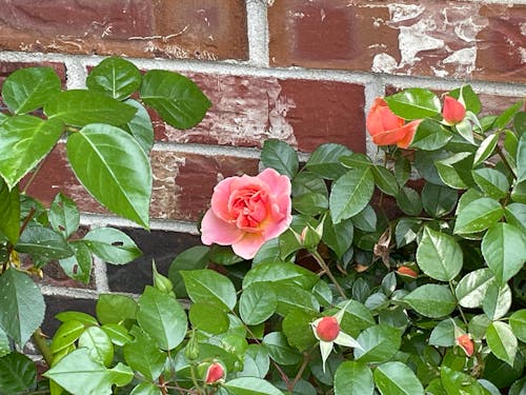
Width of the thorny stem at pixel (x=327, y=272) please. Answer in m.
0.003 m.
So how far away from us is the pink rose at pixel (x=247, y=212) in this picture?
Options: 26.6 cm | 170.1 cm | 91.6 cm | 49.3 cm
91.6 cm
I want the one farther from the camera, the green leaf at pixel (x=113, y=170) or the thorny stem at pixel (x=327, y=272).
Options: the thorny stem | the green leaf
the thorny stem
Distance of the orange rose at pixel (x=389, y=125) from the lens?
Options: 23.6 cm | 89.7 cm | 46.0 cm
89.7 cm
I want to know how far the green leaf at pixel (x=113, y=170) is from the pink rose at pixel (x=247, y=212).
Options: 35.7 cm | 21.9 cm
21.9 cm
